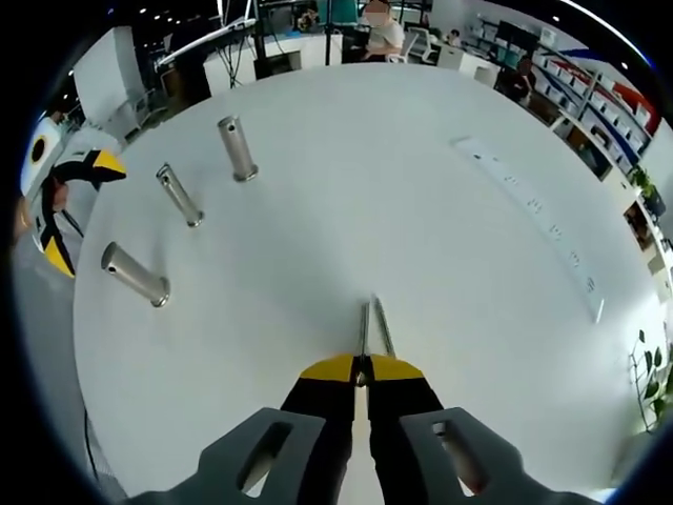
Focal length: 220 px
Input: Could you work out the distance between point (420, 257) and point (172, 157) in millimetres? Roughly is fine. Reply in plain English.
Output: Point (420, 257) and point (172, 157) are 346 millimetres apart.
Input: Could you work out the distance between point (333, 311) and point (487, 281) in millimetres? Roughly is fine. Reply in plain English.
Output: Point (333, 311) and point (487, 281) are 118 millimetres apart.
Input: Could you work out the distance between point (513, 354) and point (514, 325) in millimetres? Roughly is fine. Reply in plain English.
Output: Point (513, 354) and point (514, 325) are 23 millimetres apart.
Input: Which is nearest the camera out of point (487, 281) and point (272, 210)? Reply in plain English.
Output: Of point (487, 281) and point (272, 210), the one in front from the camera's view is point (487, 281).
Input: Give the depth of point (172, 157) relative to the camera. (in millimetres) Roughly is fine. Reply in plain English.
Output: Point (172, 157) lies at roughly 223 millimetres from the camera.
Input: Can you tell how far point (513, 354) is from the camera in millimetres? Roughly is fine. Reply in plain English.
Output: Point (513, 354) is at a depth of 121 millimetres.
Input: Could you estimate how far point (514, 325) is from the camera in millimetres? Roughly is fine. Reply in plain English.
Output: The scene depth at point (514, 325) is 132 millimetres.
